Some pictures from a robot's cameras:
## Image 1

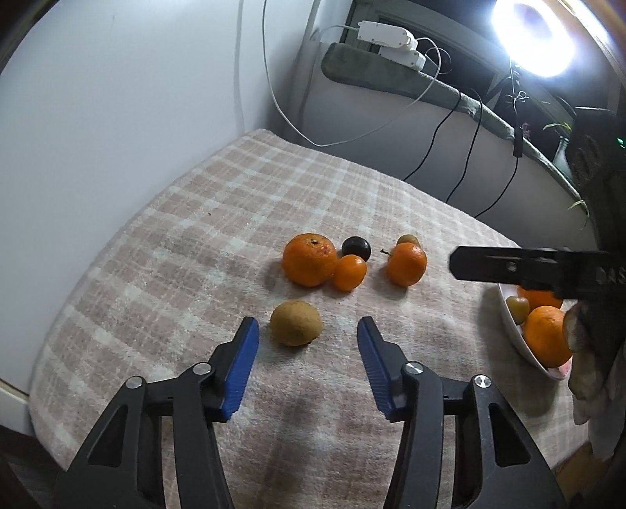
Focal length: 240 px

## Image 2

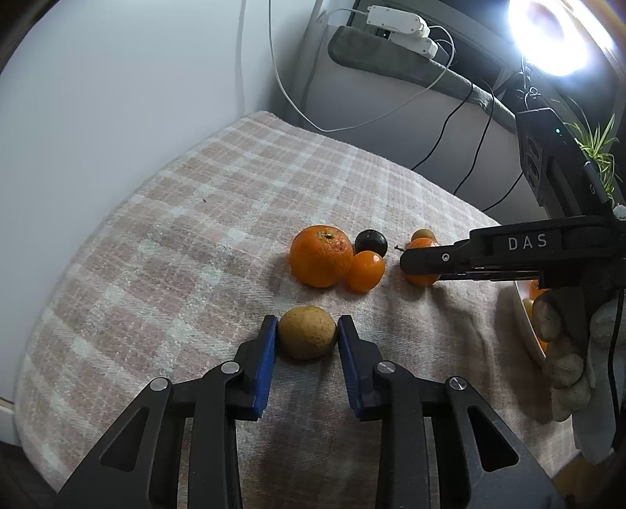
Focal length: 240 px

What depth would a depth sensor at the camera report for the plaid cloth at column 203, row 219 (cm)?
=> 16.2 centimeters.
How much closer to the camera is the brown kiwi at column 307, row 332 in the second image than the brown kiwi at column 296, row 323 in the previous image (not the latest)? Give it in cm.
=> 2.4 centimeters.
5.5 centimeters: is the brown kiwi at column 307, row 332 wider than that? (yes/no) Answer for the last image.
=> No.
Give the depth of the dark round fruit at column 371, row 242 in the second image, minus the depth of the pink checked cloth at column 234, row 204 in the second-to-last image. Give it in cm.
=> -5.0 centimeters.
